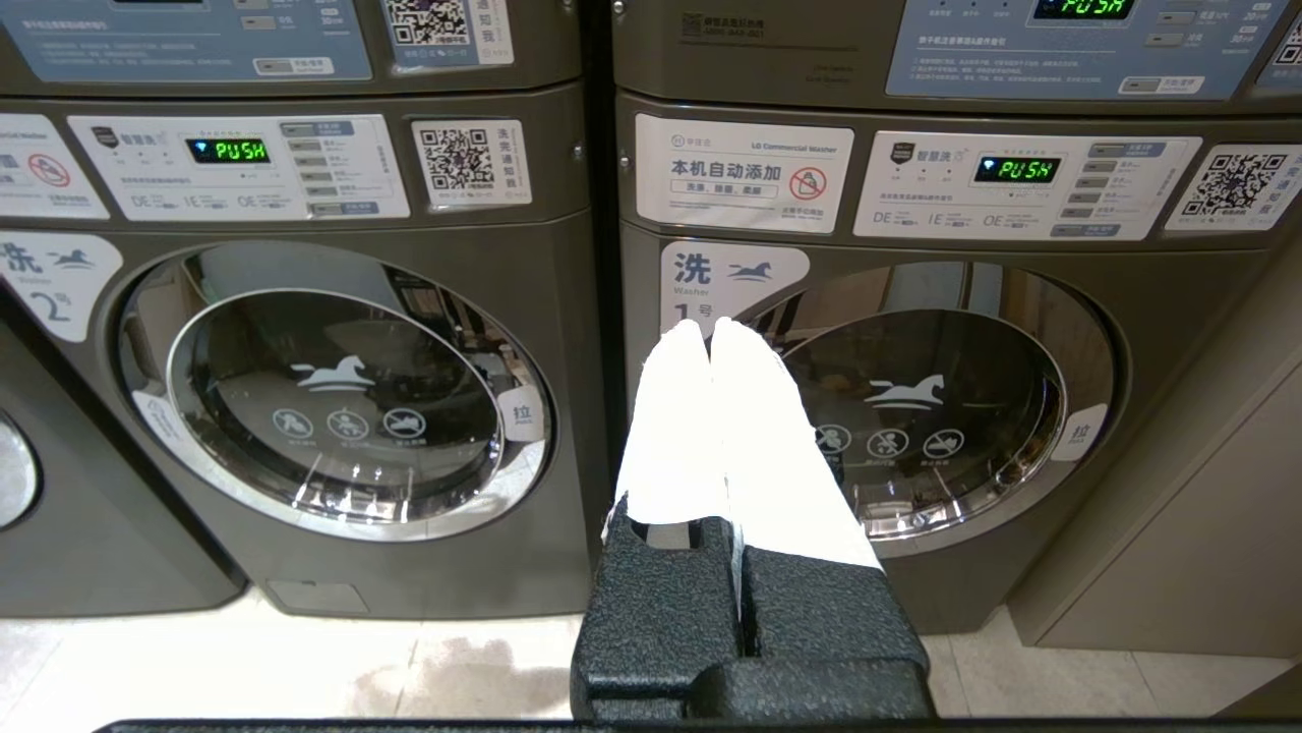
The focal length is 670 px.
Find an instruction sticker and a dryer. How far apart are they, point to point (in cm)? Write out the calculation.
Instruction sticker: at (729, 174), depth ≈ 61.9 cm
Dryer: at (318, 314), depth ≈ 76.8 cm
Difference in the image plane ≈ 47.5 cm
Depth difference = 76.8 − 61.9 = 14.9 cm
Straight-line distance = √(difference in the image plane² + depth difference²) = √(47.5² + 14.9²) = 49.8 cm
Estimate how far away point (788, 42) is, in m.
0.533
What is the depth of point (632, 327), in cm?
77.7
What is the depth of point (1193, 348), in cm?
78.4
